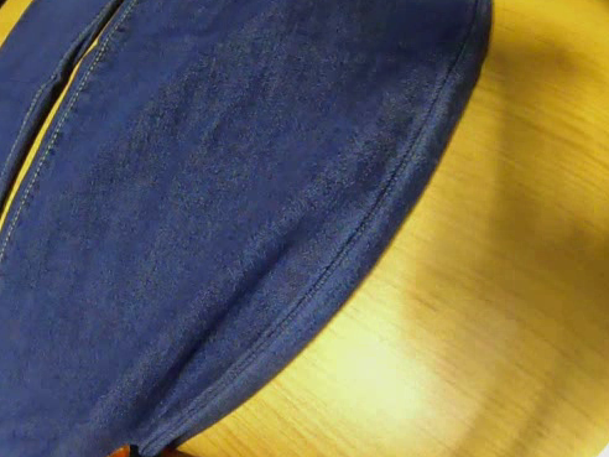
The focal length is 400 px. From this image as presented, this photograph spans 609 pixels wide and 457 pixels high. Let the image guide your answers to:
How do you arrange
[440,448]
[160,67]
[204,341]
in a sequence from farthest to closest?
1. [160,67]
2. [204,341]
3. [440,448]

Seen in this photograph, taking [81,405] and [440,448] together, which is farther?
[81,405]

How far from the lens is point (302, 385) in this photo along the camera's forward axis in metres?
0.12

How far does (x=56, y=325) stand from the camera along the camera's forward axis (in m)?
0.16

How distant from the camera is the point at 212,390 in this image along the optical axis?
0.397 ft

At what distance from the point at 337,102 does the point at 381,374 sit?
0.325 feet

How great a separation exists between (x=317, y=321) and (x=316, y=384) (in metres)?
0.02

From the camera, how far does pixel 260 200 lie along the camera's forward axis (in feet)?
0.44

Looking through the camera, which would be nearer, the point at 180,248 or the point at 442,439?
the point at 442,439

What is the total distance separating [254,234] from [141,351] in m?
0.07

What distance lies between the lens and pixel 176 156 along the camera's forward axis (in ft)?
0.51

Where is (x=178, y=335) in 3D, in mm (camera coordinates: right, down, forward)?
(-44, 43, 130)

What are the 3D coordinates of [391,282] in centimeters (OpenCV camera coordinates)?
(2.7, 1.7, 11.6)

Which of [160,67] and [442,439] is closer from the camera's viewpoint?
[442,439]

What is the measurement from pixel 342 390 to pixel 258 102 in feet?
0.39

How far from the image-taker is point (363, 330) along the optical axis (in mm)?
115

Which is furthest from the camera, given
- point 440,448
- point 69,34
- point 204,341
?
point 69,34

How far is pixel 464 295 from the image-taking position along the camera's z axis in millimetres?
107

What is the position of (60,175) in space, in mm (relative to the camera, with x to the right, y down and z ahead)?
(-129, -38, 186)

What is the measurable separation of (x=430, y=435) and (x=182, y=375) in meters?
0.09

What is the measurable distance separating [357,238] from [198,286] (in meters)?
0.06

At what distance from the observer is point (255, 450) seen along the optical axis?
113mm

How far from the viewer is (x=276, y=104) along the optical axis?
5.64 inches
